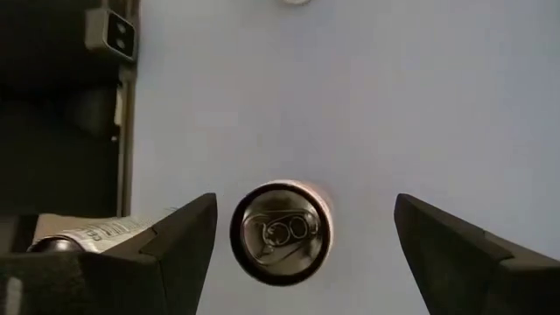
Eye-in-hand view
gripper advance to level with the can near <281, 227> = 4 cm
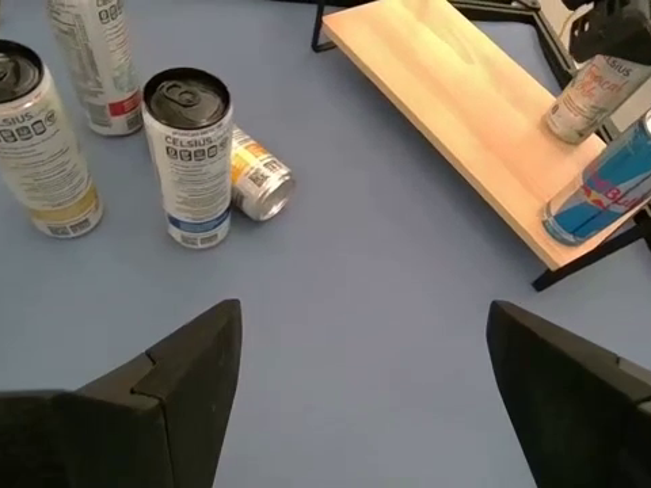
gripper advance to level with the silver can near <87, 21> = 27 cm
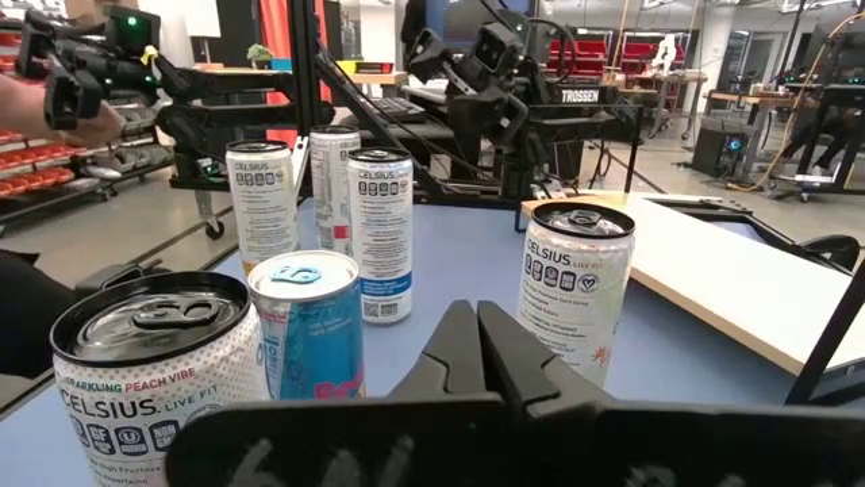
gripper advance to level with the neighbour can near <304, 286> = 9 cm
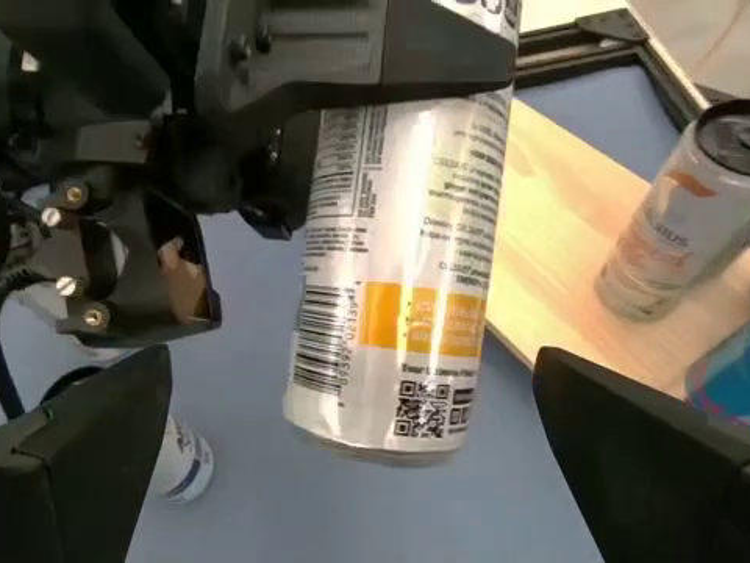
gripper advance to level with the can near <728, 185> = 16 cm
